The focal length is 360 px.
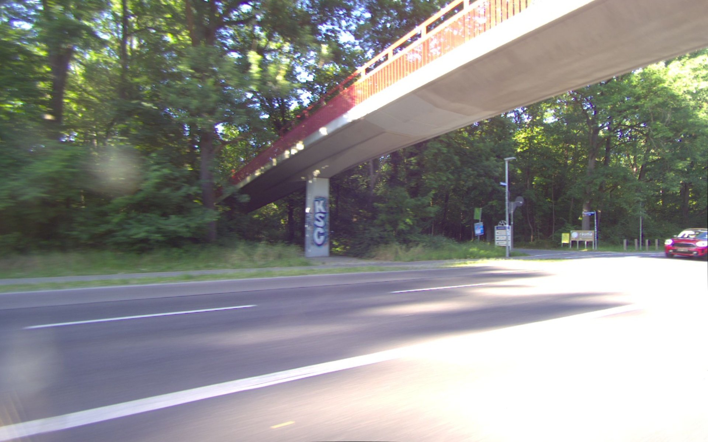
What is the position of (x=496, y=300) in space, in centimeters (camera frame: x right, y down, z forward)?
(272, 143, 709)

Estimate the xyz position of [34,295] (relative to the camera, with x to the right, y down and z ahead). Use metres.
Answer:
(-5.81, 1.26, 6.55)

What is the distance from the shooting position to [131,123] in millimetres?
15503

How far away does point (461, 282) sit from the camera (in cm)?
907

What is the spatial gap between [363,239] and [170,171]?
9.95 meters

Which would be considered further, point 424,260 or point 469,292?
point 424,260

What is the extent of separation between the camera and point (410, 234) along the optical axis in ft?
64.7

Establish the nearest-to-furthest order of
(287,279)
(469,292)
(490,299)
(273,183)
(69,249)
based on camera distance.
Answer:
(490,299) → (469,292) → (287,279) → (69,249) → (273,183)

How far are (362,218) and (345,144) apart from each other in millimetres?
5327

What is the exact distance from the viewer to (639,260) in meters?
15.6

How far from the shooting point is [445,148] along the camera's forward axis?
68.3ft

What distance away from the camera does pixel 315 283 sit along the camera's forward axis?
8367 mm

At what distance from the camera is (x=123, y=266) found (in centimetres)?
1190

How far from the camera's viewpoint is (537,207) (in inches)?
1376

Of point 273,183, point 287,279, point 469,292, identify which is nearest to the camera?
point 469,292

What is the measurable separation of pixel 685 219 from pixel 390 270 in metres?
45.0

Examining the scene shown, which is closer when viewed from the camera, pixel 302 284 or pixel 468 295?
pixel 468 295

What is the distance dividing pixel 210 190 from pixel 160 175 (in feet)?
9.22

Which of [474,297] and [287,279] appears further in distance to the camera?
[287,279]

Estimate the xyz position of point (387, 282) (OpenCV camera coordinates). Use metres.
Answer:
(0.74, 1.36, 8.80)

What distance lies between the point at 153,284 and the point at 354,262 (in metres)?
7.56

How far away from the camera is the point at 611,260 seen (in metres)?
15.4

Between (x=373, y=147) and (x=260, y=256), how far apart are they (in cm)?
667
